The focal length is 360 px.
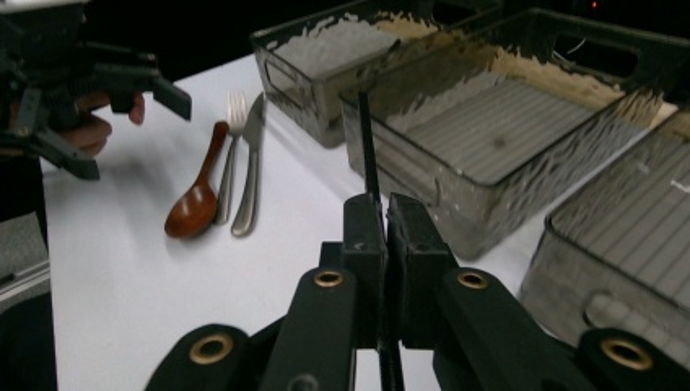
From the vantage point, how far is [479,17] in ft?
1.252

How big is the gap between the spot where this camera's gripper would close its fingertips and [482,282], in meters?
0.050

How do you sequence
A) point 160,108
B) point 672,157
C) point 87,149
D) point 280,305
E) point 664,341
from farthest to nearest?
point 160,108 > point 87,149 > point 672,157 > point 280,305 > point 664,341

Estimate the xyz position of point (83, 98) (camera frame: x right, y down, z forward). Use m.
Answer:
(-0.232, -0.086, 0.312)

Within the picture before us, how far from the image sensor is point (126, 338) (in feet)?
0.788

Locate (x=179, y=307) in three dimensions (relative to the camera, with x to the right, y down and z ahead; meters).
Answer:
(-0.118, 0.080, 0.253)

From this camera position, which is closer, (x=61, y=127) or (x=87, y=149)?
(x=61, y=127)

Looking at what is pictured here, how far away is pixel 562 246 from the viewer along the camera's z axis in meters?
0.173

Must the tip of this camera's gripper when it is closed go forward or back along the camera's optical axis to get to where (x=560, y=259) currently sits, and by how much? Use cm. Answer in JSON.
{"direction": "forward", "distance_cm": 6.8}

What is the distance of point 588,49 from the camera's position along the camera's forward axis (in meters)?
0.354

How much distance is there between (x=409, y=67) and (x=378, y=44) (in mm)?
218

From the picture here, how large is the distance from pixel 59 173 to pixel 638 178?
56.3cm

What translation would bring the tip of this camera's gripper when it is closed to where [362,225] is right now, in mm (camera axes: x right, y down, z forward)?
(-5, 1, -28)

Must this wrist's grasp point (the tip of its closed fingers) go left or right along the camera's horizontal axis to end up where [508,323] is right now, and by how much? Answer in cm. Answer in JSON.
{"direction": "right", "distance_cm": 1.7}

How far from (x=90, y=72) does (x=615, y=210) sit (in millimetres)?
429

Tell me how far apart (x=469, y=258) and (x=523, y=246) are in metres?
0.043

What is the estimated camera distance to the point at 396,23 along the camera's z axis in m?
0.512

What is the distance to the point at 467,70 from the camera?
0.372 meters

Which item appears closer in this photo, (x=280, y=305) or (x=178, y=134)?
(x=280, y=305)

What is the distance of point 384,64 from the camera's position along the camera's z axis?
1.103 feet

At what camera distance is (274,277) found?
10.26 inches

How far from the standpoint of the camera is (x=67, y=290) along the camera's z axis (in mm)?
275

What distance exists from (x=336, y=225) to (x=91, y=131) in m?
0.244

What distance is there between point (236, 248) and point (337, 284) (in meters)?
0.237

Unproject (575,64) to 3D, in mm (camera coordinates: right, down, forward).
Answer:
(242, -137, 368)

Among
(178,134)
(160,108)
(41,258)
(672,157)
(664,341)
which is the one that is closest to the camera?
(664,341)

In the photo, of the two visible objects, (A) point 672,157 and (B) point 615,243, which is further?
(A) point 672,157
